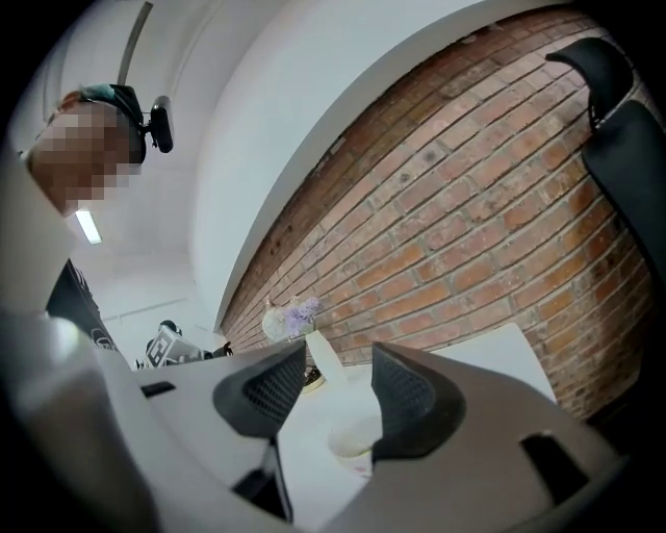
What's the camera depth reading for pixel (368, 397) in cm? Write numbers in words.
Answer: Thirty-five centimetres
Could you estimate how far pixel (479, 255) is from the camera in cm? Write numbers in words.
Answer: Twenty-nine centimetres
Which is at a greater distance from the camera, pixel (383, 247) or pixel (223, 301)?
Answer: Pixel (223, 301)
How far off is pixel (263, 141) from whoever took this picture in cm? Write numbers in words.
Answer: Forty-six centimetres
